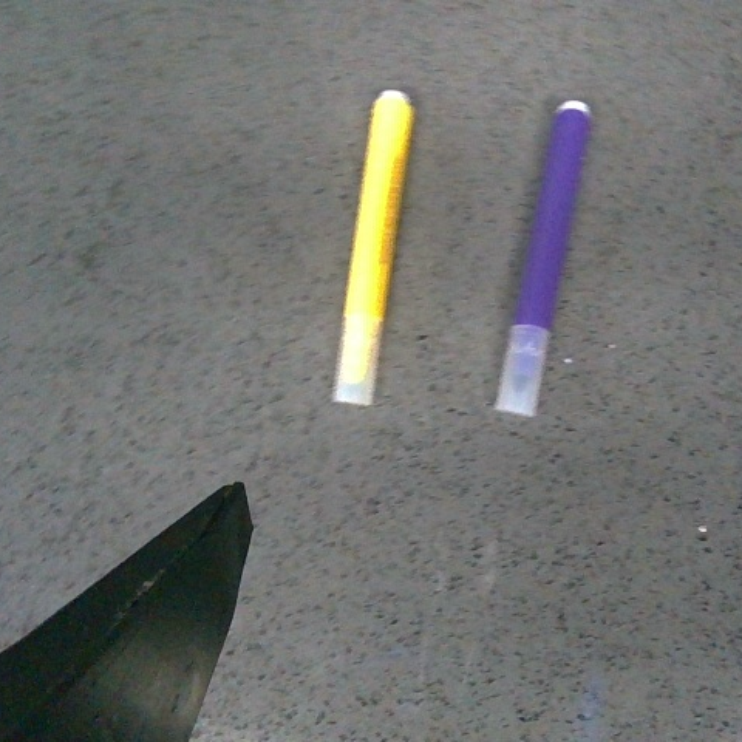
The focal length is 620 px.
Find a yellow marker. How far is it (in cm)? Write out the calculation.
Location: (388, 147)
Edges: (351, 403), (395, 92)
Span in pixels = √((395 − 351)² + (403 − 92)²) = 314 px
Physical span ≈ 12.9 cm
Depth = focal length × physical span / span in pixels = 620 × 12.9 / 314 = 25.5 cm
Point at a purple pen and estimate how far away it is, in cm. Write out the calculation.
Location: (569, 130)
Edges: (515, 411), (575, 100)
Span in pixels = √((575 − 515)² + (411 − 100)²) = 317 px
Physical span ≈ 12.9 cm
Depth = focal length × physical span / span in pixels = 620 × 12.9 / 317 = 25.2 cm
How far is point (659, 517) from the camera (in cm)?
24.0
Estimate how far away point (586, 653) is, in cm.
23.5
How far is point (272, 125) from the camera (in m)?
0.266
